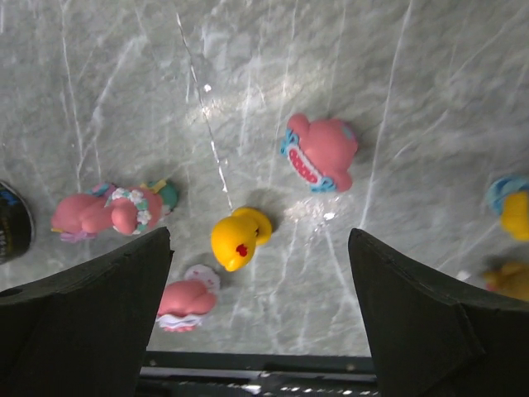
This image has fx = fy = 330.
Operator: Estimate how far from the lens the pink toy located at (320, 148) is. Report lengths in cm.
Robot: That's 19.5 cm.
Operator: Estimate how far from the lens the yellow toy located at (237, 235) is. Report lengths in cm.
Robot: That's 23.6 cm.
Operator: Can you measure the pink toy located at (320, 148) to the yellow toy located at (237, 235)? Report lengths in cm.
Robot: roughly 8.8 cm
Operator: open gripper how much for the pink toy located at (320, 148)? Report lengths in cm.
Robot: 4.5 cm, roughly.
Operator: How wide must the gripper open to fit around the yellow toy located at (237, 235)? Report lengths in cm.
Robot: Around 3.5 cm across.
